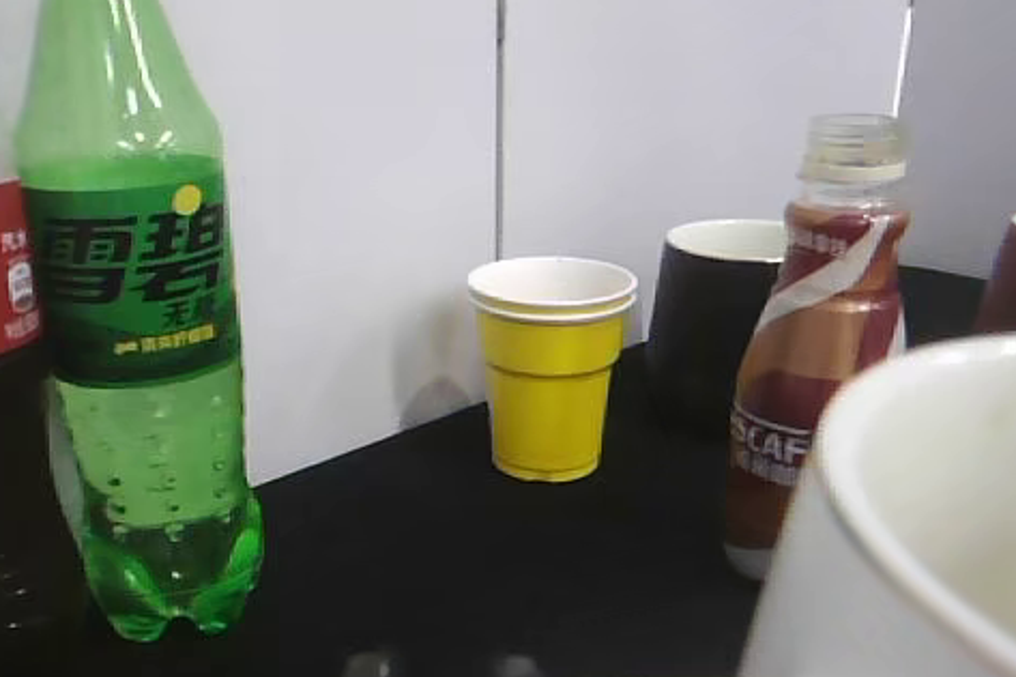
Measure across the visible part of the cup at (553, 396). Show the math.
Physical span ≈ 10.4 cm
Edges: (553, 258), (553, 480)
Span in pixels = 480 - 258 = 222 px
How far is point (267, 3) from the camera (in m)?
0.401
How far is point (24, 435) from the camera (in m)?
0.307
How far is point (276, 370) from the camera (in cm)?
45.3
